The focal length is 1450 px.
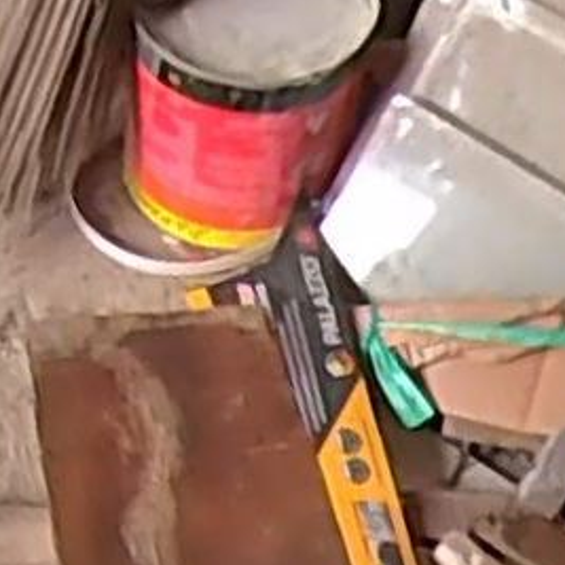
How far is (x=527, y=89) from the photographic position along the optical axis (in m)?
0.90

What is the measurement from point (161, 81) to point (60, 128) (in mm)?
71

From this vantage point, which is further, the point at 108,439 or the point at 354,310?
the point at 354,310

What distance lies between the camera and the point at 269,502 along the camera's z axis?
617 millimetres

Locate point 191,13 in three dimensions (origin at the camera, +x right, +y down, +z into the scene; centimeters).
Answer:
(-5.7, -16.4, 91.0)

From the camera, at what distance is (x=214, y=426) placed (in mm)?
635

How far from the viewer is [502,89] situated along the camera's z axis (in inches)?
35.42

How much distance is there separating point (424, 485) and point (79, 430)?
1.082 feet

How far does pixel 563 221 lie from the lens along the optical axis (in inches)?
35.19

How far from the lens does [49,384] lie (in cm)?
63.0

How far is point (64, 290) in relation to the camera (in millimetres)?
949

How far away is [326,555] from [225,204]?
14.99 inches

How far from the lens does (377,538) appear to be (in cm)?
81.7

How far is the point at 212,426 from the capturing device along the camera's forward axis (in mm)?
634

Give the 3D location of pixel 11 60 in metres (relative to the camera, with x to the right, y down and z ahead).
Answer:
(-0.163, -0.133, 0.878)

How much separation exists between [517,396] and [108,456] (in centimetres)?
32.9

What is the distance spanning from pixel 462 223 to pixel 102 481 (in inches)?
14.67

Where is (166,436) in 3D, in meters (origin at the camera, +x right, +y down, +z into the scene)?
(-0.050, 0.067, 0.624)

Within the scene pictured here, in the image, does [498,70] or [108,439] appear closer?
[108,439]

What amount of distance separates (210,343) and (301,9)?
333mm
